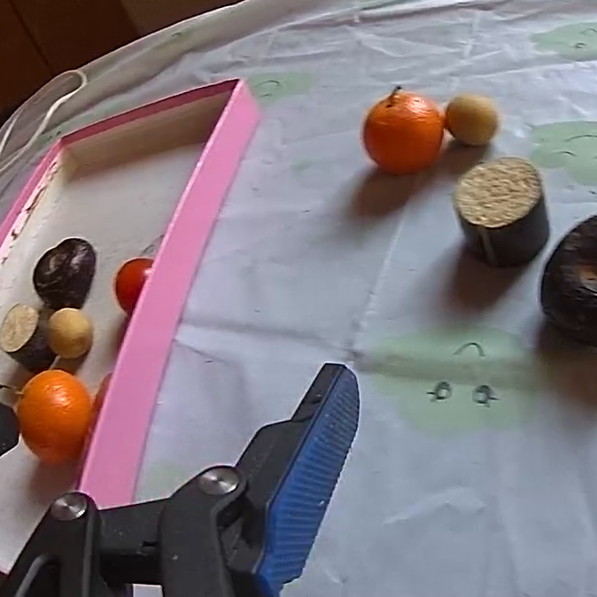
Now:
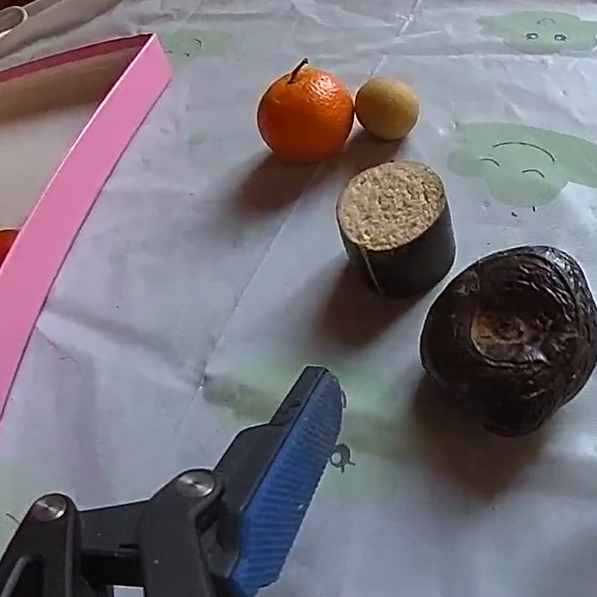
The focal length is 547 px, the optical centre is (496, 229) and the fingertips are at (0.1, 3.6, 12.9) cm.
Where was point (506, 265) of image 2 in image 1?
out of view
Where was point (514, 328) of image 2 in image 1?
out of view
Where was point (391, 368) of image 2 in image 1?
[514, 322]
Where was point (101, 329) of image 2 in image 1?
[243, 332]
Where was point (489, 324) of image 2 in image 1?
[593, 269]
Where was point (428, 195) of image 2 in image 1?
[527, 180]
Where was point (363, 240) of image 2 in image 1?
[482, 221]
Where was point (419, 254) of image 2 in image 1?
[527, 228]
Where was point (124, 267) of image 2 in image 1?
[256, 278]
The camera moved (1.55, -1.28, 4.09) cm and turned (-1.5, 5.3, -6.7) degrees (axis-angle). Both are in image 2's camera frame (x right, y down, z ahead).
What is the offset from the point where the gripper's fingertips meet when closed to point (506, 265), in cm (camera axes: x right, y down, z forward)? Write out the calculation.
Same point in image 1: out of view, so can't triangulate
Depth by eye ≈ 13.9 cm
Right of the camera = (x - centre x) × depth / focal length = (506 - 496) × 13.9 / 547 = 0.3 cm
Down from the camera = (y - centre y) × depth / focal length = (265 - 229) × 13.9 / 547 = 0.9 cm
From the fingertips = (right, down, depth) - fingertips = (0.3, 0.9, 13.9) - (0.1, 3.6, 12.9) = (0.2, -2.7, 1.0) cm
Between the fingers? no
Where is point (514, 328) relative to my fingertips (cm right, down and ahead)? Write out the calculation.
Same point in image 1: out of view, so can't triangulate
Depth by eye ≈ 13.2 cm
Right of the camera = (x - centre x) × depth / focal length = (514 - 496) × 13.2 / 547 = 0.4 cm
Down from the camera = (y - centre y) × depth / focal length = (328 - 229) × 13.2 / 547 = 2.4 cm
From the fingertips = (right, down, depth) - fingertips = (0.4, 2.4, 13.2) - (0.1, 3.6, 12.9) = (0.3, -1.2, 0.3) cm
Between the fingers? maybe
